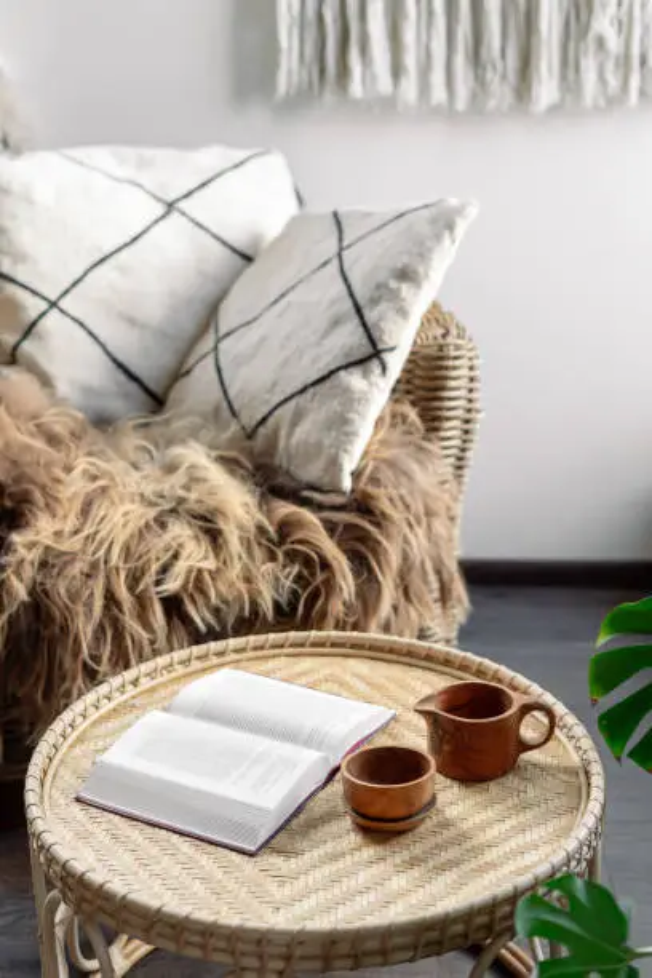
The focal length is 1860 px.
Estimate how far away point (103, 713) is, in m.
1.96
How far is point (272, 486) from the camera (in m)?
2.41
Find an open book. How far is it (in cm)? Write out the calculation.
Position in the image: (230, 756)
Endpoints: (80, 798), (390, 715)
Size in pixels = sqrt((390 - 80)^2 + (798 - 715)^2) = 321 px
Physical size ≈ 31.2 cm
Distance from the camera = focal length * physical size / size in pixels = 1860 * 31.2 / 321 = 180.8 cm
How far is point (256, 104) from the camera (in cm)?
311.2
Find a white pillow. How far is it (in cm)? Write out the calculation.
Position in the image: (320, 334)
Endpoints: (227, 443), (441, 200)
Size in pixels = sqrt((441 - 227)^2 + (443 - 200)^2) = 324 px
Physical size ≈ 43.1 cm
Distance from the camera = focal length * physical size / size in pixels = 1860 * 43.1 / 324 = 247.4 cm
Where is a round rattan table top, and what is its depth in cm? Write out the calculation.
Position in the image: (318, 849)
Endpoints: (31, 830), (601, 815)
Size in pixels = sqrt((601 - 31)^2 + (830 - 815)^2) = 570 px
Physical size ≈ 52.4 cm
Distance from the camera = focal length * physical size / size in pixels = 1860 * 52.4 / 570 = 171.0 cm
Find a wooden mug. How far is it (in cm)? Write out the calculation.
Position in the image: (480, 729)
Endpoints: (429, 732), (553, 724)
Size in pixels = sqrt((553 - 429)^2 + (732 - 724)^2) = 124 px
Physical size ≈ 12.2 cm
Distance from the camera = focal length * physical size / size in pixels = 1860 * 12.2 / 124 = 183.0 cm
